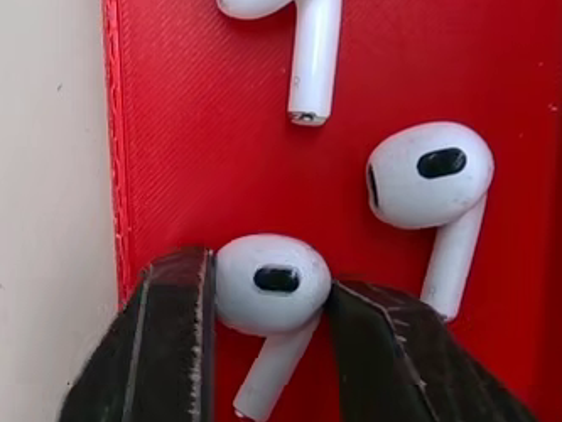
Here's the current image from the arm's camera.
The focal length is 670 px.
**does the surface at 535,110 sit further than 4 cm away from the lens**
yes

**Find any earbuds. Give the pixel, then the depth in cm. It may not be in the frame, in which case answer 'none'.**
269,296, 9.0 cm

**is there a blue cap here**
no

